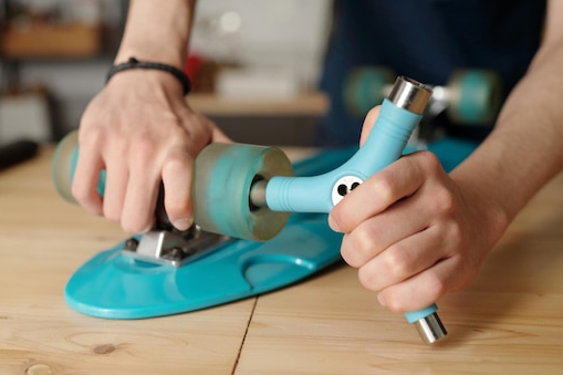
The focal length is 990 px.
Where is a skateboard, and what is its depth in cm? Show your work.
Pixel: (246, 222)
Opposite edges: (66, 292), (468, 143)
Apparent span = √((468 - 66)² + (292 - 143)²) = 429 px
Real span ≈ 36.3 cm
Distance = focal length × real span / apparent span = 990 × 36.3 / 429 = 83.8 cm
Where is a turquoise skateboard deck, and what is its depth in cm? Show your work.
Pixel: (221, 262)
Opposite edges: (82, 312), (473, 146)
Apparent span = √((473 - 82)² + (312 - 146)²) = 425 px
Real span ≈ 37.5 cm
Distance = focal length × real span / apparent span = 990 × 37.5 / 425 = 87.4 cm
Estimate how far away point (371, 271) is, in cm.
75.4
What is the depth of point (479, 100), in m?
1.20
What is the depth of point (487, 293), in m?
0.84
